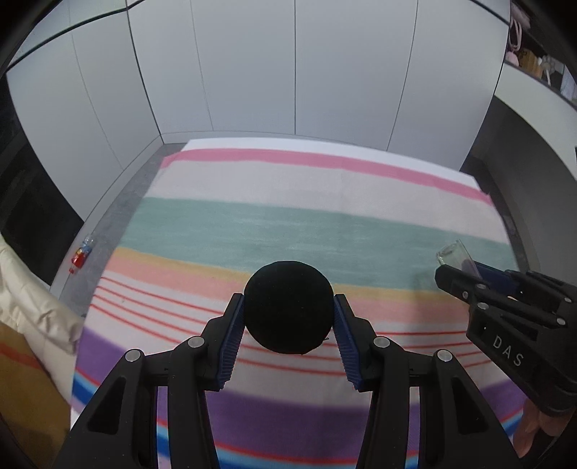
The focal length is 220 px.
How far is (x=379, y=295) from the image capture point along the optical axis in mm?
187

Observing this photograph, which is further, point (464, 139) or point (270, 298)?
point (464, 139)

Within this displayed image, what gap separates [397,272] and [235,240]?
16.7 centimetres

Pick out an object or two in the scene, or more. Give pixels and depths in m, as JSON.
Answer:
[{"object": "striped cloth", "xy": [288, 231], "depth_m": 0.228}]

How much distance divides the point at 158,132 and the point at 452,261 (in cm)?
157.1

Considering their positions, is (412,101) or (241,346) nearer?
(241,346)

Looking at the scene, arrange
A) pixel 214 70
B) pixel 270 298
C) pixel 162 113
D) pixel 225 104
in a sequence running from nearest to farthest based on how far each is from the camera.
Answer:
1. pixel 270 298
2. pixel 214 70
3. pixel 225 104
4. pixel 162 113

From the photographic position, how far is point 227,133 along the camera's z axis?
42.96 inches

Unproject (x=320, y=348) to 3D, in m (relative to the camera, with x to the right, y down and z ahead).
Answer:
(0.027, 0.084, 0.164)

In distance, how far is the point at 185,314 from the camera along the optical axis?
7.01 inches

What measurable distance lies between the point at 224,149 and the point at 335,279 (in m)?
0.260

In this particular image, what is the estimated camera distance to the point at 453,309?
173mm

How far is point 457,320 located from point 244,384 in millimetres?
211

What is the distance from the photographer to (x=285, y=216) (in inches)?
9.41

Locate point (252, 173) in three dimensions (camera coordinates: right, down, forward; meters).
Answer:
(-0.045, -0.092, 0.280)

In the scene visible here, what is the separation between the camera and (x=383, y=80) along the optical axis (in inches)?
26.50

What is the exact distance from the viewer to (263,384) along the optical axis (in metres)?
0.148

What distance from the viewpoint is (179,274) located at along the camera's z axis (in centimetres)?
20.0
